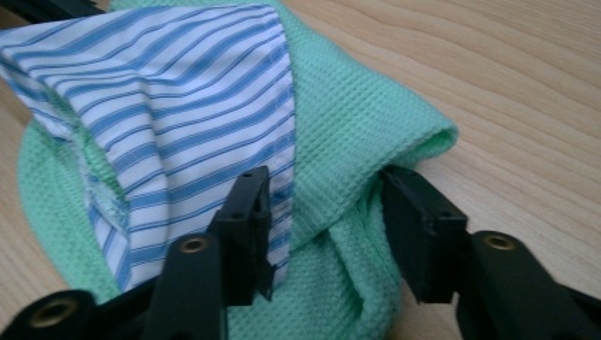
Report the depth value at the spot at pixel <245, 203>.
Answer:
about 7.3 cm
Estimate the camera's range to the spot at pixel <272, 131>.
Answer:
about 9.7 cm
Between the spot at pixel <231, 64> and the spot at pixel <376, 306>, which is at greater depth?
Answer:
the spot at pixel <231, 64>
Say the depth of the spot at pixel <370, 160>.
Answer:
about 8.6 cm
